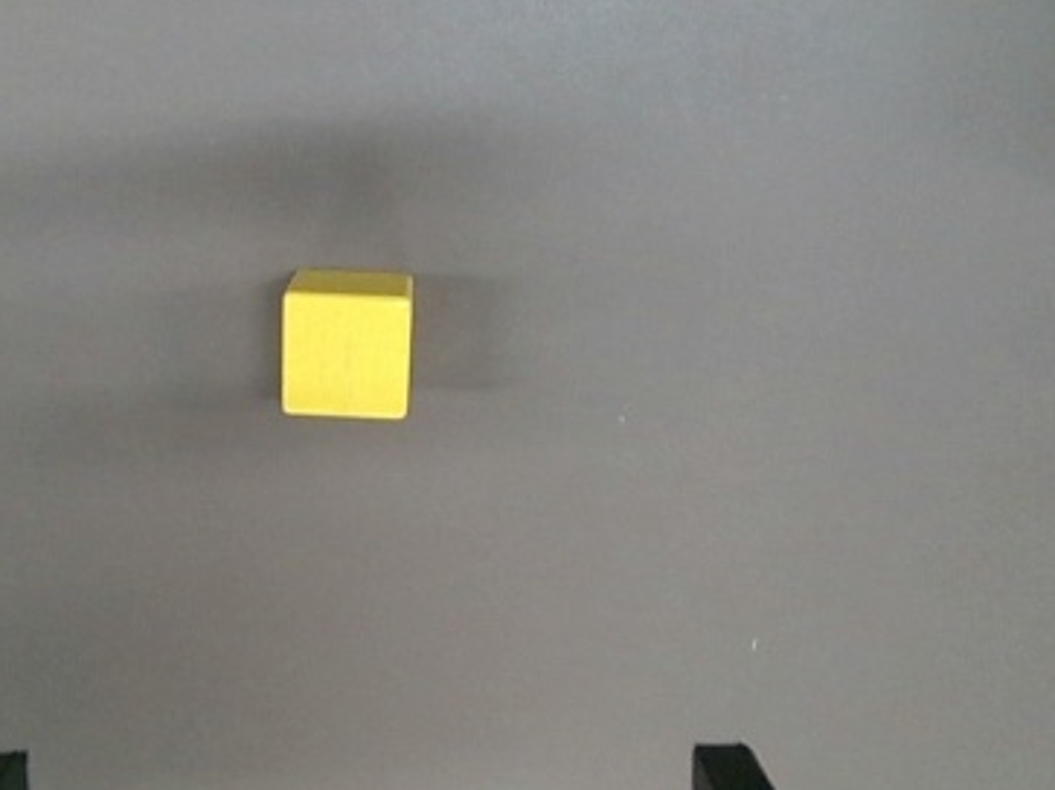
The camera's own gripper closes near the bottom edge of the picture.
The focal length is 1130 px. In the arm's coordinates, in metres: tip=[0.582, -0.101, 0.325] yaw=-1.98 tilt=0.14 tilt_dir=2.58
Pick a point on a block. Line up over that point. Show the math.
Block: pixel (347, 344)
Spot straight below the gripper: (418, 309)
Gap right in the image ≈ -0.027 m
Gap up in the image ≈ -0.004 m
Image right, in the arm's axes = (cos(yaw), sin(yaw)) = (cos(-1.98), sin(-1.98)) = (-0.398, -0.917)
Image up, in the arm's axes = (-sin(yaw), cos(yaw)) = (0.917, -0.398)
Move = gap right × image right + gap up × image up = -0.027 × (-0.398, -0.917) + (-0.004) × (0.917, -0.398) = (0.007, 0.026) m
New position = tip + move = (0.582, -0.101) + (0.007, 0.026) = (0.589, -0.075) m
Distance to move = √(0.007² + 0.026²) = 0.027 m
Lined up before moving (within 0.02 m)? 0.027 ≥ 0.02, so no
